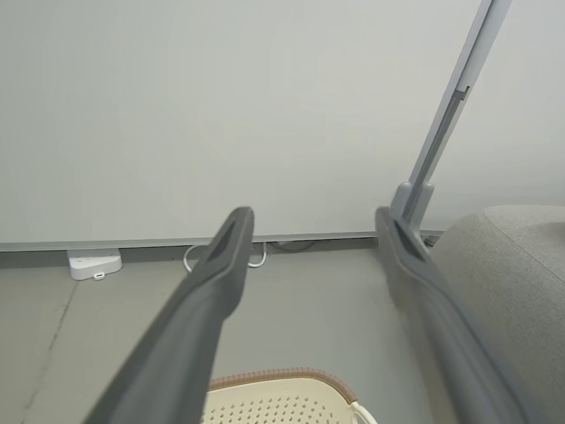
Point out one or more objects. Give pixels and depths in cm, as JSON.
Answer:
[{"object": "seat", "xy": [564, 323], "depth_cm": 37.2}]

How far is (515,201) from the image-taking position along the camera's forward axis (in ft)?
3.19

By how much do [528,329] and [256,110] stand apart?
1.846 feet

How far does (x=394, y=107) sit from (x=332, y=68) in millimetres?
173

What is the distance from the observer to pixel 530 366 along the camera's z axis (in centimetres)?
40.4

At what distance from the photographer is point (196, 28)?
51.8 cm

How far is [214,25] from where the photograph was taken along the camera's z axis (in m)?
0.52

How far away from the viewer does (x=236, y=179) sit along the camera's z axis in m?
0.69

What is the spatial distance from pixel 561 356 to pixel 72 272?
0.84 metres

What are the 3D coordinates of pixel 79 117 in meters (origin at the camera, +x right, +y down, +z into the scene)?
(-0.329, -0.154, 0.559)

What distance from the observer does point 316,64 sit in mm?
590

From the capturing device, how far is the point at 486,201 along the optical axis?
93.3 centimetres

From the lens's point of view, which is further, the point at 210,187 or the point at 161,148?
the point at 210,187

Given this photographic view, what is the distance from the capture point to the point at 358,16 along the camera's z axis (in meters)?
0.56

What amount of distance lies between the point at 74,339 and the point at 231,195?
37.1 cm

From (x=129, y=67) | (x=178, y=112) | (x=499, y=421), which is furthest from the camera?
(x=178, y=112)

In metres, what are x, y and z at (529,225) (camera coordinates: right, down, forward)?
(0.403, 0.024, 0.485)

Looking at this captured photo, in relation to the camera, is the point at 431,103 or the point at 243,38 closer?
the point at 243,38
